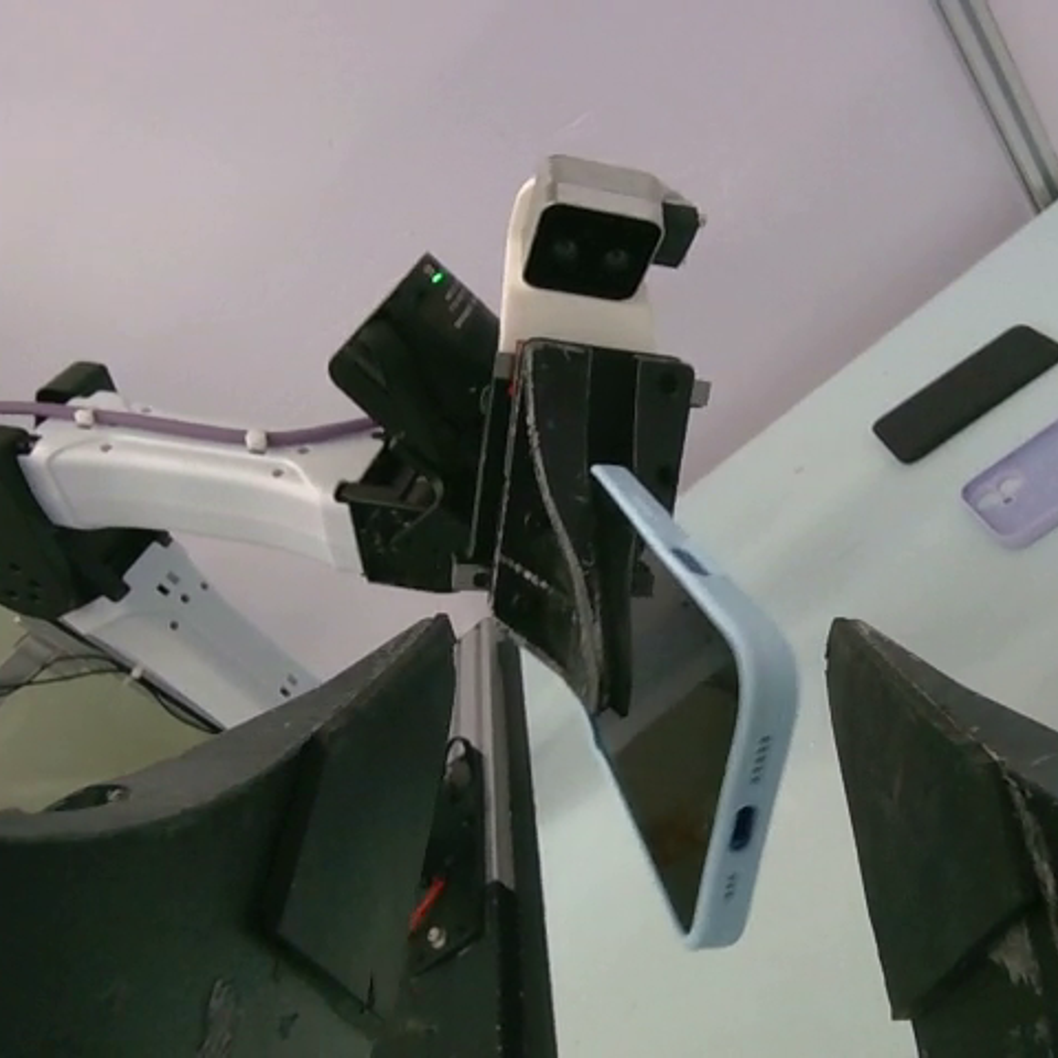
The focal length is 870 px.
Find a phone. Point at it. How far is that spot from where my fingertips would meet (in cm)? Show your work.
Where the fingertips would meet: at (640, 632), depth ≈ 14.9 cm
Phone: at (697, 750), depth ≈ 18.0 cm
Forward = object depth - fingertip depth = 18.0 - 14.9 = 3.1 cm
Right of the fingertips ≈ 1.2 cm
Down from the fingertips ≈ 2.8 cm
Distance = sqrt(forward^2 + right^2 + down^2) = sqrt(3.1^2 + 1.2^2 + 2.8^2) = 4.3 cm
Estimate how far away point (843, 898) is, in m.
0.453
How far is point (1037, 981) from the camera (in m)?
0.070
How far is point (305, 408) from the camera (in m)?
0.816
